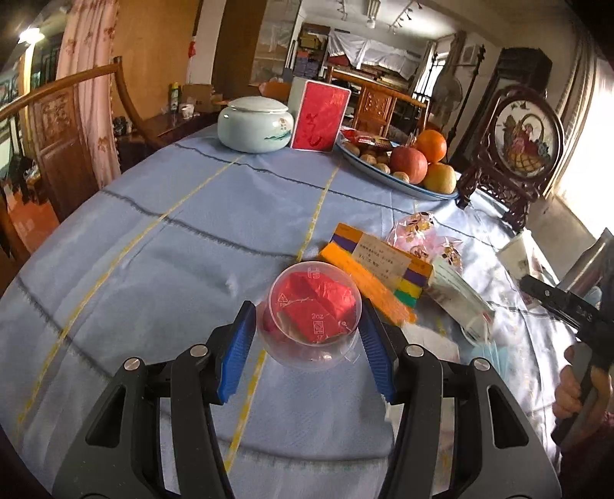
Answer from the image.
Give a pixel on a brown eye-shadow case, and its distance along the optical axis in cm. Can't see any brown eye-shadow case
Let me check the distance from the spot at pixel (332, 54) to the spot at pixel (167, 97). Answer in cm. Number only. 365.3
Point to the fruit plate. (381, 177)
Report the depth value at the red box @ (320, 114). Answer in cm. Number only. 40.4
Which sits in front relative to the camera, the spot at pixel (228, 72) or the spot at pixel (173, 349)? spot at pixel (173, 349)
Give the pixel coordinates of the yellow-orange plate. No yellow-orange plate in this image
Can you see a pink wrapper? Yes
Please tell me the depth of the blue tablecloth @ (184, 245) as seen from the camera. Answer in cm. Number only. 20.2
